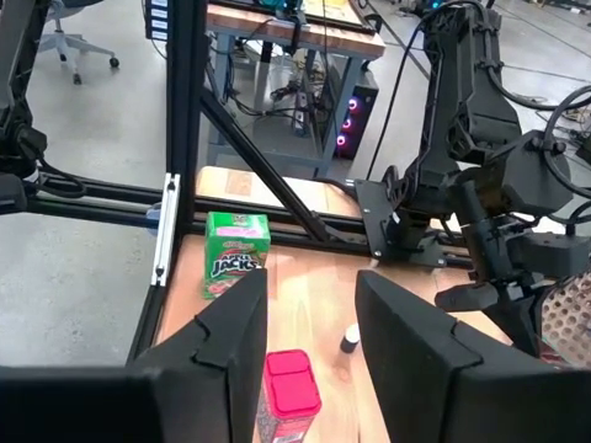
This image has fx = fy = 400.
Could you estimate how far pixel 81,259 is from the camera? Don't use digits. one hundred fifty-six centimetres
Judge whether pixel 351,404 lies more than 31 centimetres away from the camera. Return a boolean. true
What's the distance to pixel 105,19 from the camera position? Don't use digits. three hundred fifty-four centimetres
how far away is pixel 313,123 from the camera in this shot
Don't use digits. two hundred thirty-four centimetres
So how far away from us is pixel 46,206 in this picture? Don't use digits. fifty-eight centimetres
